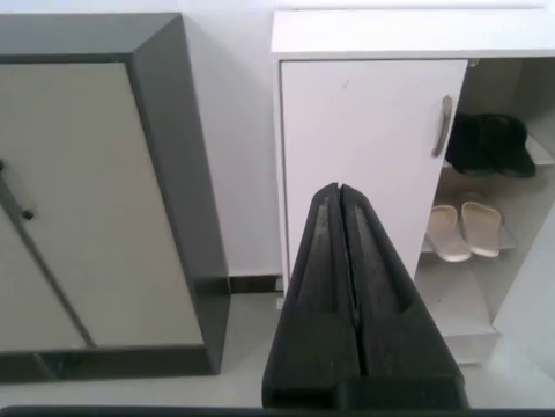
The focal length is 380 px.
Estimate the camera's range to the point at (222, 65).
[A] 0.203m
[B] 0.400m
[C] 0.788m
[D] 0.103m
[C] 0.788m
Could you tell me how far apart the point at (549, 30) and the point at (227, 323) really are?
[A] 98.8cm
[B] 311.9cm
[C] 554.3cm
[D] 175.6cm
[A] 98.8cm
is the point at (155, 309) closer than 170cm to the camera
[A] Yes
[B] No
[A] Yes
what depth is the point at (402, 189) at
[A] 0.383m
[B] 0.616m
[B] 0.616m
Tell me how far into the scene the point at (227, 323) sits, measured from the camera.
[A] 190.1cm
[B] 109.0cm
[B] 109.0cm
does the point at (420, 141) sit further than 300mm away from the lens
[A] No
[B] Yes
[B] Yes
